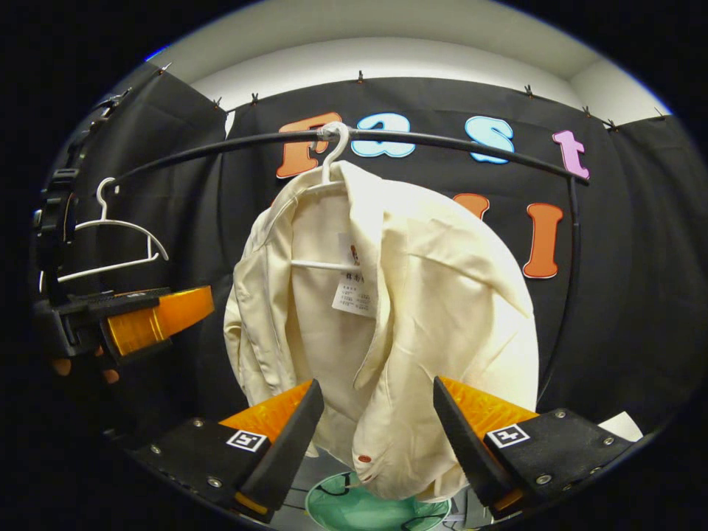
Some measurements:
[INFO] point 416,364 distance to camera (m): 0.194
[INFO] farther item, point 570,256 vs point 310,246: point 570,256
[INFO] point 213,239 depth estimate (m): 0.988
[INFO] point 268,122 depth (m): 0.872
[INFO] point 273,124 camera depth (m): 0.867
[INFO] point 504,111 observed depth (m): 0.650
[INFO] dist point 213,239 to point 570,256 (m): 1.583
